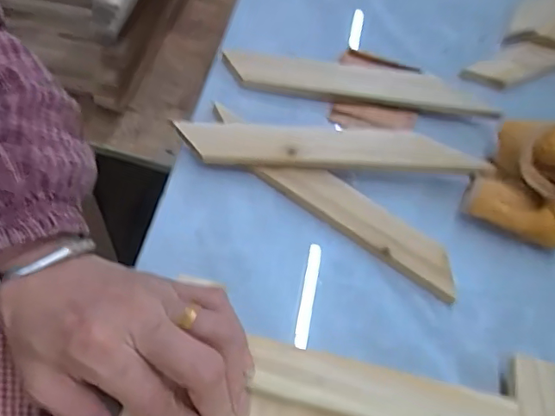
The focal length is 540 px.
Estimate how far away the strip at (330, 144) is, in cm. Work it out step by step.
Opposite edges: (185, 142), (464, 152)
Physical span ≈ 17.9 cm
Span in the image = √((464 - 185)² + (152 - 142)²) = 279 px
Distance from the camera = focal length · physical span / span in the image = 540 · 17.9 / 279 = 34.6 cm
